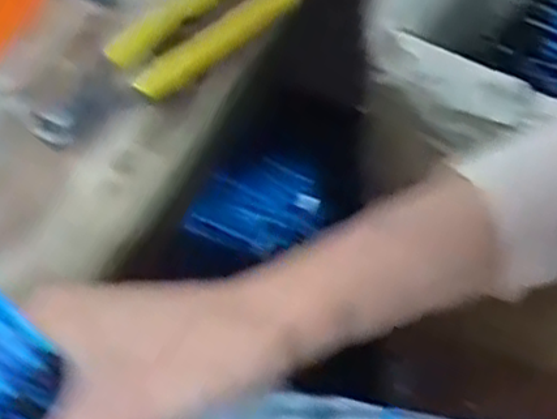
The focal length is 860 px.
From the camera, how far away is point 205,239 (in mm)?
1189

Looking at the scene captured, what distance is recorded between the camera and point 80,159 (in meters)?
0.472

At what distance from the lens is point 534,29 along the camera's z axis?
29.05 inches

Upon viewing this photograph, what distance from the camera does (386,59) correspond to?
1.734 feet

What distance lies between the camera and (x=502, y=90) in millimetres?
495

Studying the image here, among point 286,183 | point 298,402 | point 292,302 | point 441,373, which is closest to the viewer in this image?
point 292,302

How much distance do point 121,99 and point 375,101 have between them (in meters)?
0.174

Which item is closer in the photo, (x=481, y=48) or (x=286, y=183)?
(x=481, y=48)

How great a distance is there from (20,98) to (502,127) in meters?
0.281

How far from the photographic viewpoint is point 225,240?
1.184 metres

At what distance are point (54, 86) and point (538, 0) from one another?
1.487 feet

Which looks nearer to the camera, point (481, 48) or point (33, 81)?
point (33, 81)

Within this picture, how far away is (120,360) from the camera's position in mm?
306

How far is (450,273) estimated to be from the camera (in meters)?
0.345

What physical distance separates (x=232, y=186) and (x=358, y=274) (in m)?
0.800

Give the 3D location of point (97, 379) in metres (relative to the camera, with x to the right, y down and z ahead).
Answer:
(-0.063, 0.059, 0.304)

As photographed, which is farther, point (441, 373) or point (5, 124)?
point (441, 373)

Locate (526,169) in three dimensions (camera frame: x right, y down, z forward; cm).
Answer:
(10.6, -1.7, 36.2)

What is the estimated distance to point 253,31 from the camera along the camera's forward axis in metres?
0.488

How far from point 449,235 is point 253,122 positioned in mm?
809

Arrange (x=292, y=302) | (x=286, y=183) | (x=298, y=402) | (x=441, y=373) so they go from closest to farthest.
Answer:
(x=292, y=302), (x=298, y=402), (x=441, y=373), (x=286, y=183)

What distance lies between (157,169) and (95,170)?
3.2 centimetres

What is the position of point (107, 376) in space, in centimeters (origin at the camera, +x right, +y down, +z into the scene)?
(-5.9, 5.8, 30.4)
